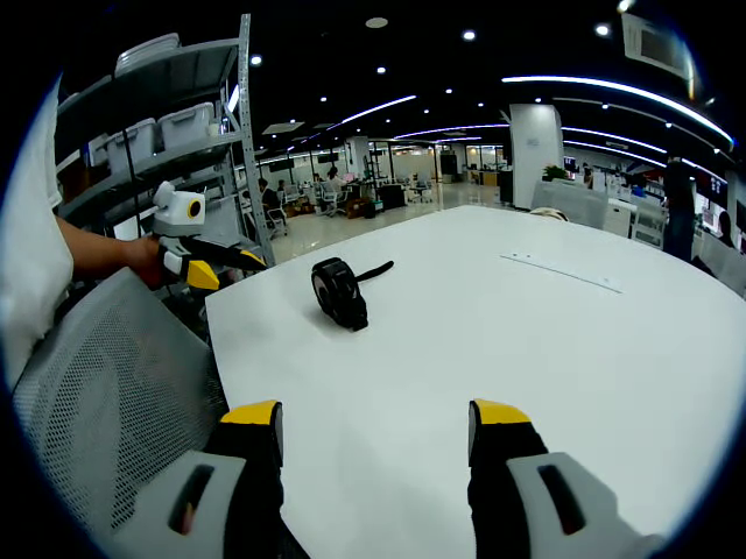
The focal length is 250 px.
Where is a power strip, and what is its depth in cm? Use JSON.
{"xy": [560, 270], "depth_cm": 41.3}
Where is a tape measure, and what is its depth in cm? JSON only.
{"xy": [339, 291], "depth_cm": 32.2}
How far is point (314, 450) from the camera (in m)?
0.177
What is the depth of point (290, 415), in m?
0.214
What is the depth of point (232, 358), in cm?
29.9
